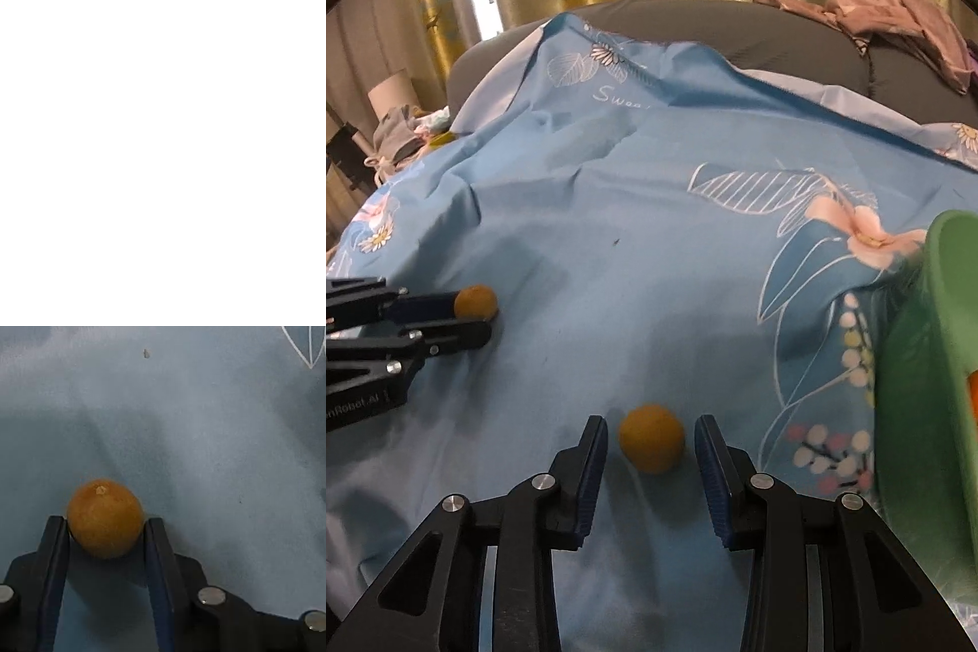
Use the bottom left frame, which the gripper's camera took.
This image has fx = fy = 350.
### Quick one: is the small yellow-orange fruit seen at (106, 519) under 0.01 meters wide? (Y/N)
N

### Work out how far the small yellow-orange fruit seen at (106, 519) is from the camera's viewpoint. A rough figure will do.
Around 4 inches

